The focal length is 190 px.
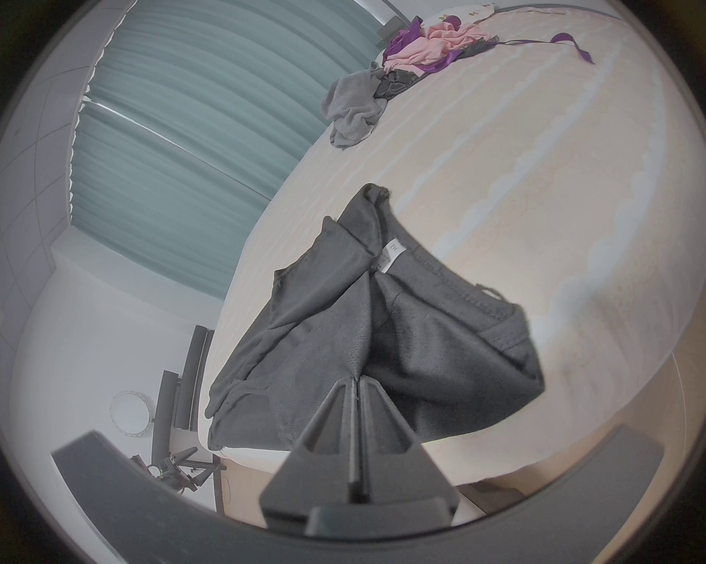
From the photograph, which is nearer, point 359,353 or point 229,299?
point 359,353

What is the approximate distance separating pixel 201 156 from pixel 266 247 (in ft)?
4.738

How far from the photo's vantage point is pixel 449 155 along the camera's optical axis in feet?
0.475

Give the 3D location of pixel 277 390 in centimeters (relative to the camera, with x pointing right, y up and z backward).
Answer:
(-6.7, -9.7, -15.0)

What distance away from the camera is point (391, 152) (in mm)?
227

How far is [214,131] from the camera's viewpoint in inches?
40.08

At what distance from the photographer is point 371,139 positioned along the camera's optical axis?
29.9cm

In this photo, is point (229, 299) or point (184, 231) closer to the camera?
point (229, 299)

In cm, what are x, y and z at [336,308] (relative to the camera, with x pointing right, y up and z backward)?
(-1.2, -2.0, -14.3)

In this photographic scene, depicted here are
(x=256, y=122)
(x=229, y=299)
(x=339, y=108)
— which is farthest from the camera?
(x=256, y=122)

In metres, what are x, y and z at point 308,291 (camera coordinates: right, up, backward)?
(-0.046, -0.010, -0.198)

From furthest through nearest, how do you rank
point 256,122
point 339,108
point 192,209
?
1. point 192,209
2. point 256,122
3. point 339,108

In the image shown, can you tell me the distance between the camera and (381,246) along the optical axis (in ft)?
0.500

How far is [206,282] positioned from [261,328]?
8.010 ft

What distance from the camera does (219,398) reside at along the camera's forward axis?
0.989ft

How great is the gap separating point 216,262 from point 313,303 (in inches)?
90.32

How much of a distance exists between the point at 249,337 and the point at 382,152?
373 millimetres

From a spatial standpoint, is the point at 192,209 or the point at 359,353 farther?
the point at 192,209

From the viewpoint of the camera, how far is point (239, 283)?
73.7 centimetres

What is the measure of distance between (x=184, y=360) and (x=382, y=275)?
2.610m

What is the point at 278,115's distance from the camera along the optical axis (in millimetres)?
1081

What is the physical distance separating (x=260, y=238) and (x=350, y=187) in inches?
25.26

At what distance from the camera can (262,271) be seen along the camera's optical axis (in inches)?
18.44
